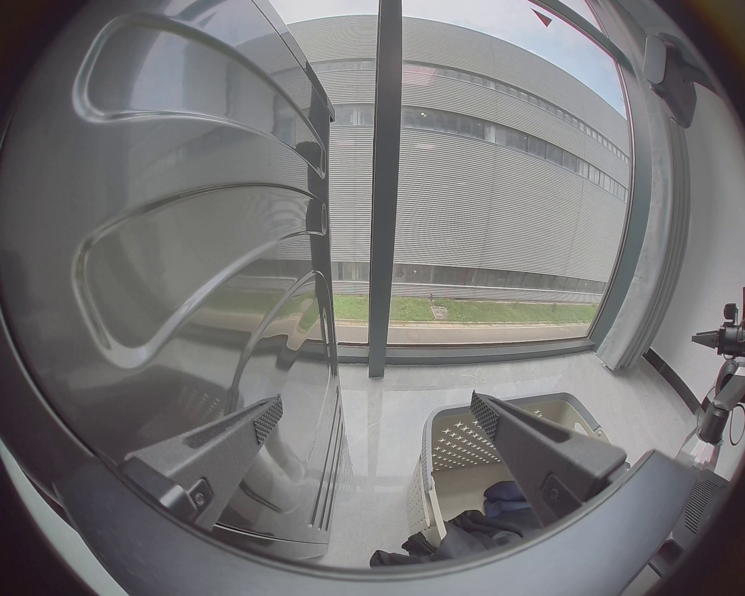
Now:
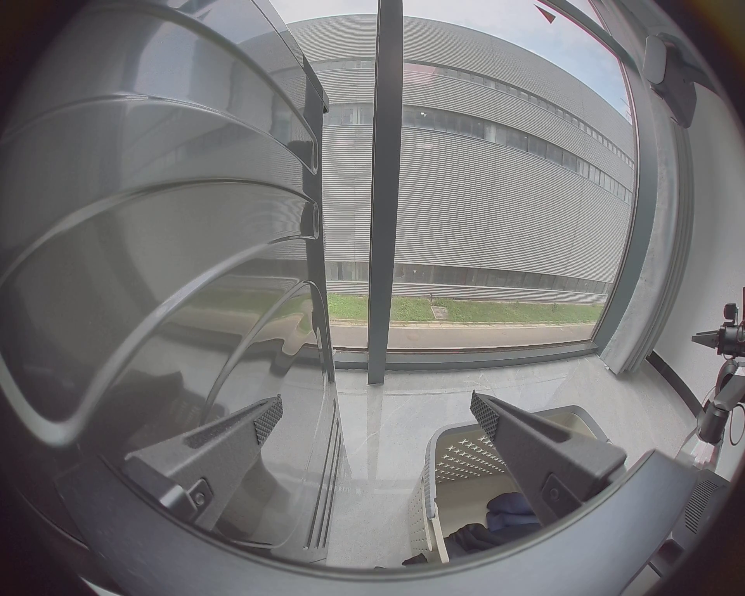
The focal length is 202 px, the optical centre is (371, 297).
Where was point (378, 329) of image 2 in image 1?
[378, 327]
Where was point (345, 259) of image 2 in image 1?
[346, 259]
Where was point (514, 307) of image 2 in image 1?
[510, 304]
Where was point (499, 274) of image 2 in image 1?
[495, 271]
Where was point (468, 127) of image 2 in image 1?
[468, 127]
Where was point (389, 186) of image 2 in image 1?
[389, 186]
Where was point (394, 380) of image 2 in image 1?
[394, 374]
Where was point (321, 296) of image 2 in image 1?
[329, 292]
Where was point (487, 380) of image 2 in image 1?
[484, 375]
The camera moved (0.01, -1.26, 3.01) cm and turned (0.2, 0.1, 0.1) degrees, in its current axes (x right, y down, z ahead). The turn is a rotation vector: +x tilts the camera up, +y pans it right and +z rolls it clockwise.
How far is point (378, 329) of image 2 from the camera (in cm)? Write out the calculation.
Same point in image 1: (378, 327)
Lens distortion: small
Without the rotation = (378, 327) rotated by (-0.2, -0.1, -0.1) degrees = (378, 328)
Shift in y = 328 - 329 = -1 px, too small to triangulate
Depth ≈ 67.7 cm
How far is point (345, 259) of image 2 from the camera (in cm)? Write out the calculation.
Same point in image 1: (346, 259)
Lens distortion: small
Without the rotation = (346, 259) rotated by (-0.2, -0.1, -0.1) degrees = (346, 260)
Shift in x = 346 - 345 = 1 px, too small to triangulate
Depth ≈ 70.8 cm
